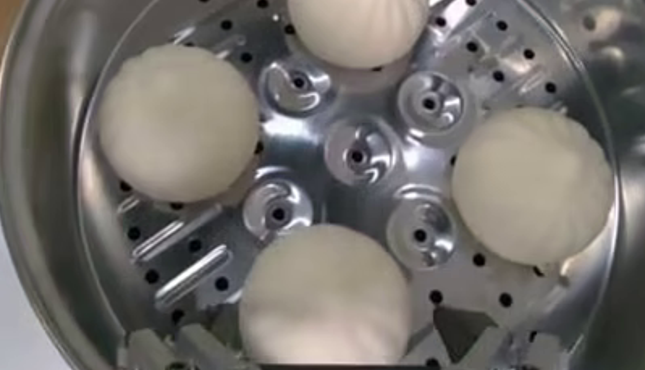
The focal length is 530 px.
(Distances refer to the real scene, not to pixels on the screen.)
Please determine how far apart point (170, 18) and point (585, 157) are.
Around 22.2 cm
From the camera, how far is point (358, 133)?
Around 28.1 cm
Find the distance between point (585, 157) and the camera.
Around 26.7 cm
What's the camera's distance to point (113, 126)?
Around 26.2 cm
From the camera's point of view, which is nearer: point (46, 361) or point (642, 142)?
Point (642, 142)
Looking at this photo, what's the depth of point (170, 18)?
Around 27.7 cm
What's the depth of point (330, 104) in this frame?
Around 28.2 cm
